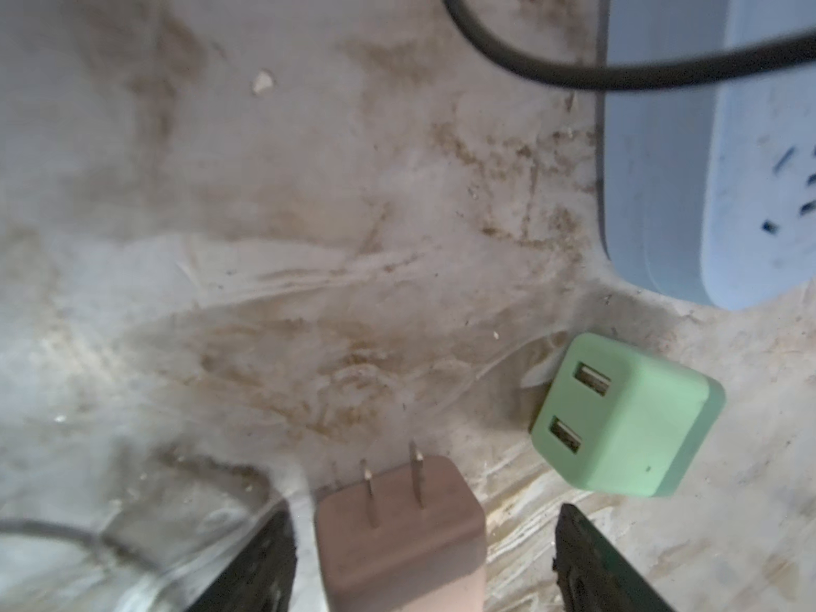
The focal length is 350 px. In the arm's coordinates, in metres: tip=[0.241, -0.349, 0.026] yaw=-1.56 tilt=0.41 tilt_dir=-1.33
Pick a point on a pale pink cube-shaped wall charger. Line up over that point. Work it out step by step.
Pale pink cube-shaped wall charger: pixel (397, 550)
Spot straight below the gripper: (420, 527)
Gap right in the image ≈ -0.011 m
Gap up in the image ≈ 0.012 m, after correcting for the viewing angle (in raw pixels, the point is below the landing spot)
Image right, in the arm's axes = (cos(yaw), sin(yaw)) = (cos(-1.56), sin(-1.56)) = (0.011, -1.000)
Image up, in the arm's axes = (-sin(yaw), cos(yaw)) = (1.000, 0.011)
Move = gap right × image right + gap up × image up = -0.011 × (0.011, -1.000) + 0.012 × (1.000, 0.011) = (0.012, 0.011) m
Goal = tip + move = (0.241, -0.349) + (0.012, 0.011) = (0.253, -0.338) m
Length of the move = √(0.012² + 0.011²) = 0.016 m
Already lined up (within 0.02 m)? 0.016 < 0.02, so yes
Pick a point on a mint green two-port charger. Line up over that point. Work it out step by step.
Mint green two-port charger: pixel (626, 420)
Spot straight below the gripper: (420, 527)
Gap right in the image ≈ 0.054 m
Gap up in the image ≈ 0.025 m
Image right, in the arm's axes = (cos(yaw), sin(yaw)) = (cos(-1.56), sin(-1.56)) = (0.011, -1.000)
Image up, in the arm's axes = (-sin(yaw), cos(yaw)) = (1.000, 0.011)
Move = gap right × image right + gap up × image up = 0.054 × (0.011, -1.000) + 0.025 × (1.000, 0.011) = (0.026, -0.054) m
Goal = tip + move = (0.241, -0.349) + (0.026, -0.054) = (0.267, -0.403) m
Length of the move = √(0.026² + (-0.054)²) = 0.060 m
Already lined up (within 0.02 m)? 0.060 ≥ 0.02, so no
